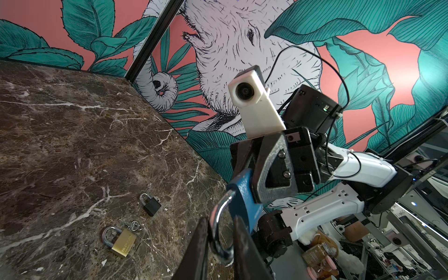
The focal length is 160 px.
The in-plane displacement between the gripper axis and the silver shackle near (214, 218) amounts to 0.1in left and 0.4in up.
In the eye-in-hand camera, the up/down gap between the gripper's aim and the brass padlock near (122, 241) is 7.2in down.
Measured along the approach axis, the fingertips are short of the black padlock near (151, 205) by 7.4in.
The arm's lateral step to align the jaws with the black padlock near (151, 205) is 5.9in left.
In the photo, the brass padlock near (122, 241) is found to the left of the gripper.
